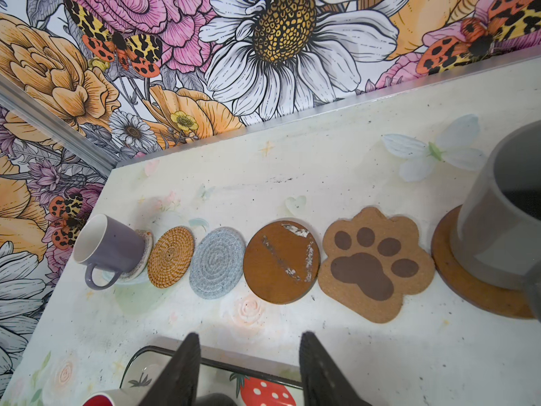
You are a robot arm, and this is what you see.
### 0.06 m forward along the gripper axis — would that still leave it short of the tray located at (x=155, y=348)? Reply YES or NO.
YES

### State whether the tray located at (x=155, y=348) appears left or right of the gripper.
left

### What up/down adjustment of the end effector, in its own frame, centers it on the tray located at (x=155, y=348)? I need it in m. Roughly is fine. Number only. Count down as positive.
0.22

